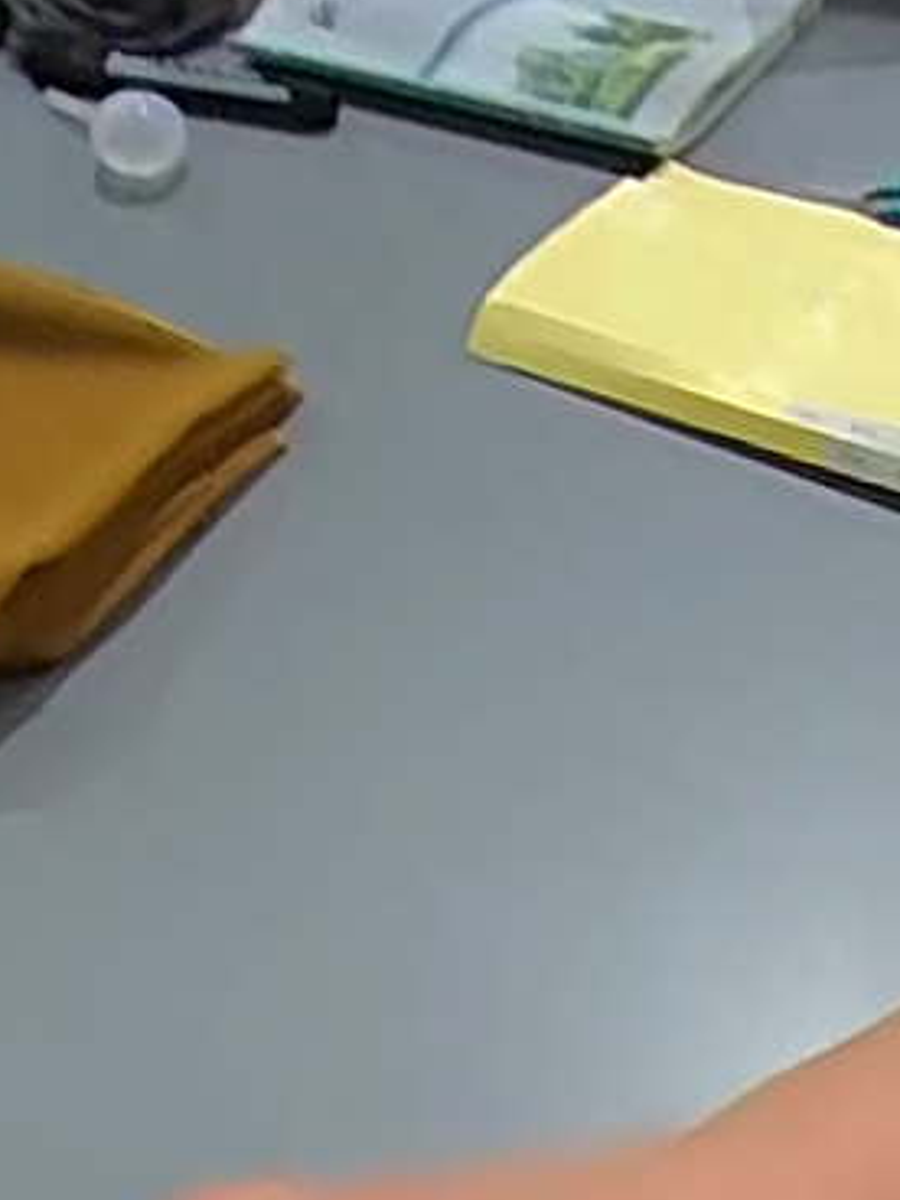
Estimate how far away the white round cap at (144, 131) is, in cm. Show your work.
Edges: (89, 136), (188, 136)
Actual size ≈ 3.7 cm
Size in pixels = 188 − 89 = 99 px
Focal length ≈ 1870 px
Distance = focal length × actual size ÷ size in pixels = 1870 × 3.7 ÷ 99 = 69.9 cm
